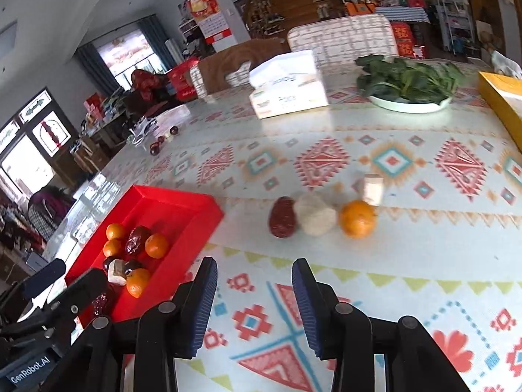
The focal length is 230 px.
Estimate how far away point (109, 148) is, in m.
3.75
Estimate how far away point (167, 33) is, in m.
5.38
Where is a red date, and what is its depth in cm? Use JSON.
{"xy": [283, 217], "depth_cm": 21.3}
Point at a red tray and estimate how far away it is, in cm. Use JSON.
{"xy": [182, 204], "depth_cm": 32.9}
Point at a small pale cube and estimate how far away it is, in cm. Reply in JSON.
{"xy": [373, 187], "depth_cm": 18.6}
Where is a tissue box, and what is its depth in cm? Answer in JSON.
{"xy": [290, 90], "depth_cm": 36.8}
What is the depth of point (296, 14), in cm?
266.5
